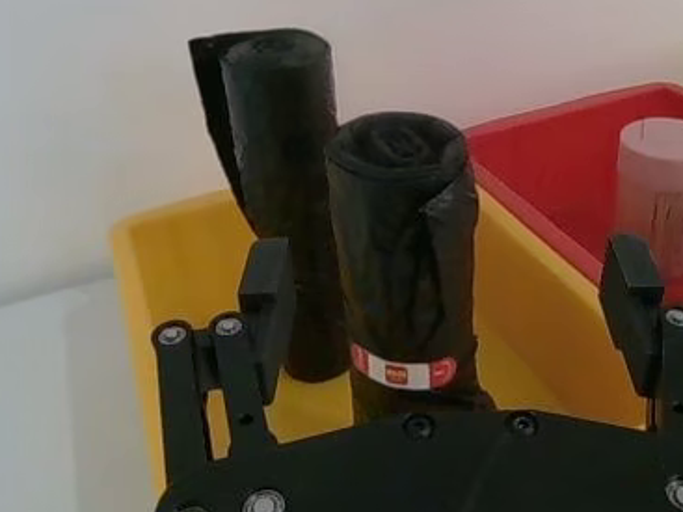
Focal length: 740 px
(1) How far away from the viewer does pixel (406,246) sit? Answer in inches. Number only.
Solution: 8.1
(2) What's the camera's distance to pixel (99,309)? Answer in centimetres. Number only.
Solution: 44.5
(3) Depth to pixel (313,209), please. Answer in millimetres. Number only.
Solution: 313
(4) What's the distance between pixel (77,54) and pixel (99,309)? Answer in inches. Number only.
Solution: 5.7
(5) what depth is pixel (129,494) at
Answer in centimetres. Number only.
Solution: 33.3
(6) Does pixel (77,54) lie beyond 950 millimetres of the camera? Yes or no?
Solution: no
